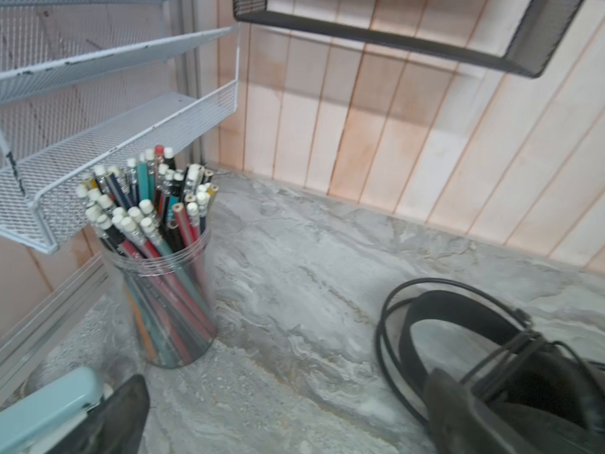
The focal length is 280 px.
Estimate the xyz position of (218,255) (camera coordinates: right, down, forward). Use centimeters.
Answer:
(-12.2, 3.9, 40.0)

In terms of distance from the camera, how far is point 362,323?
361mm

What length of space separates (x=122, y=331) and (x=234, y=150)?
1.269 feet

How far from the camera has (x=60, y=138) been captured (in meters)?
0.311

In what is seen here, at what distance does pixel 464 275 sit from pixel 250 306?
33.4 cm

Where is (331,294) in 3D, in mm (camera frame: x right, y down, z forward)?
(38, 85, 384)

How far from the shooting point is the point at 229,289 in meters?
0.362

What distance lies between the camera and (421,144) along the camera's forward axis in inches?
19.85

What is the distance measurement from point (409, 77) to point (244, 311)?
411 millimetres

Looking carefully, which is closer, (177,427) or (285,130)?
(177,427)

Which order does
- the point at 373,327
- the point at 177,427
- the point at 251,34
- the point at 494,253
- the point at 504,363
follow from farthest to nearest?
the point at 494,253
the point at 251,34
the point at 373,327
the point at 504,363
the point at 177,427

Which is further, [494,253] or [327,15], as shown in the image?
[494,253]

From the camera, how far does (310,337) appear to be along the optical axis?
1.097 ft

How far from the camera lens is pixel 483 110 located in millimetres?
459

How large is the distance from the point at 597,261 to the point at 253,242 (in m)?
0.621

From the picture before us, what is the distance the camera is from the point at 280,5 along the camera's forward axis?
433 millimetres

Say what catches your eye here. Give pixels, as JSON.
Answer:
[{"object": "smooth-cupped headset", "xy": [502, 359]}]

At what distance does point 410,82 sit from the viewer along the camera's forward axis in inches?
18.05
